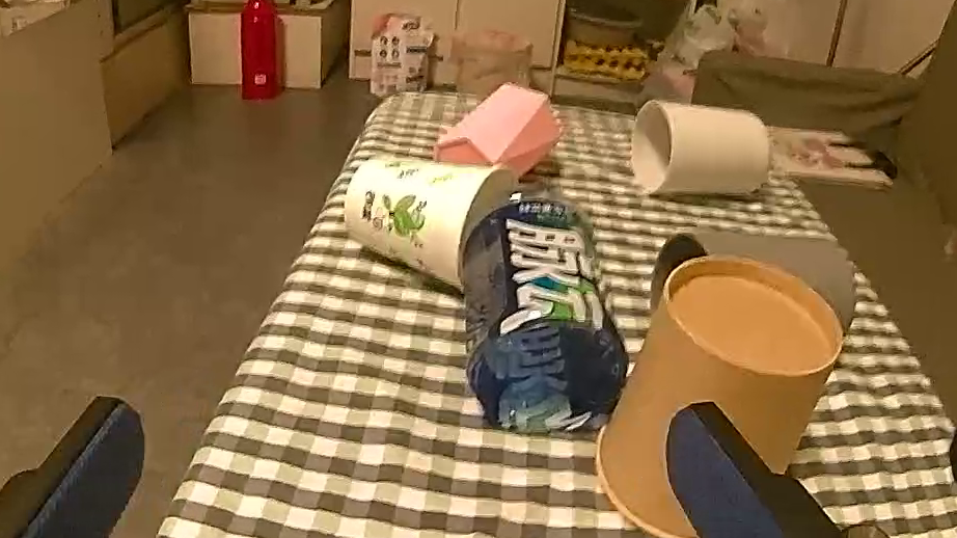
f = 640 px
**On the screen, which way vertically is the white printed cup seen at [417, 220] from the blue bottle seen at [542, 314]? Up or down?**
up

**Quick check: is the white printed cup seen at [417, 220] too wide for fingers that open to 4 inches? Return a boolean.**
false

